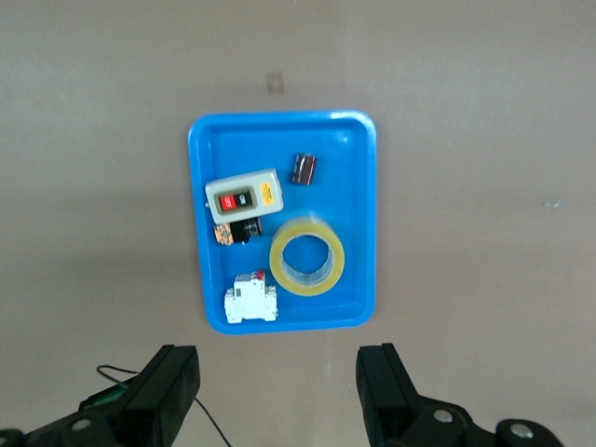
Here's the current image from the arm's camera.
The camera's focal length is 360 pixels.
the spot at pixel column 74, row 204 camera depth	53.4 cm.
true distance the spot at pixel column 364, row 310 to the spot at pixel column 74, row 204	47.1 cm.
the spot at pixel column 155, row 315 z-depth	58.4 cm.
depth of the spot at pixel column 193, row 279	57.4 cm.
the spot at pixel column 165, row 118 z distance from camera	51.4 cm.
depth reading for the spot at pixel column 364, row 310	57.5 cm.
Euclidean the spot at pixel column 165, row 118–the spot at pixel column 214, row 412	49.8 cm.
distance from camera to the spot at pixel column 264, row 385	62.7 cm.
